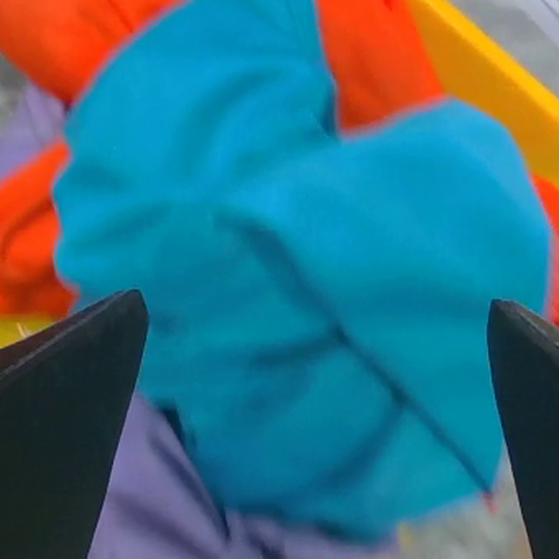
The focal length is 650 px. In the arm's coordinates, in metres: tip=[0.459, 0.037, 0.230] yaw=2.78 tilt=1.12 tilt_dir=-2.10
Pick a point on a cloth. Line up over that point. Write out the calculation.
Cloth: at (319, 270)
Where the gripper would land: (254, 328)
Gap right in the picture ~ 0.014 m
Gap up in the picture ~ 0.016 m
Picture right, in the arm's axes = (cos(yaw), sin(yaw)) = (cos(2.78), sin(2.78)) = (-0.935, 0.354)
Picture up, in the arm's axes = (-sin(yaw), cos(yaw)) = (-0.354, -0.935)
Move = gap right * picture right + gap up * picture up = 0.014 * (-0.935, 0.354) + 0.016 * (-0.354, -0.935) = (-0.019, -0.010) m
Goal = tip + move = (0.459, 0.037) + (-0.019, -0.010) = (0.440, 0.027) m
Distance to move = sqrt((-0.019)**2 + (-0.010)**2) = 0.021 m
Lined up before the move (within 0.02 m)? 0.021 >= 0.02, so no
